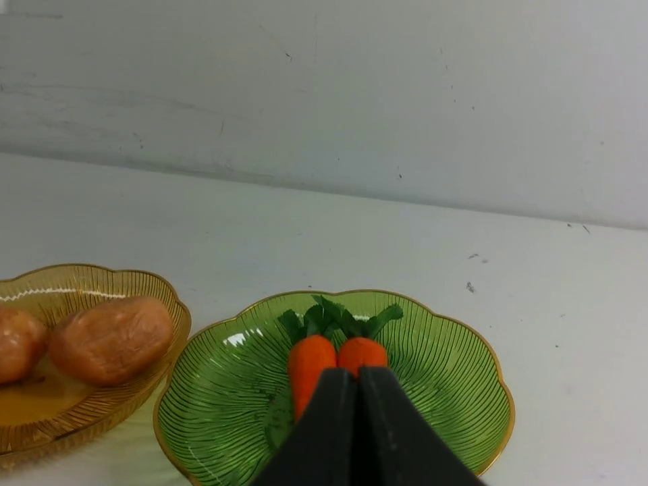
Q: Give the pixel coordinates of the white wall.
A: [364, 88]
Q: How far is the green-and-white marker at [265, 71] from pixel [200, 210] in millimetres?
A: No green-and-white marker in view, so I can't say.
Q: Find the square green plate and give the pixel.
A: I can't spot any square green plate.
Q: Which would the camera see as farther away: pixel [627, 200] or the green plate at [445, 378]?
A: pixel [627, 200]
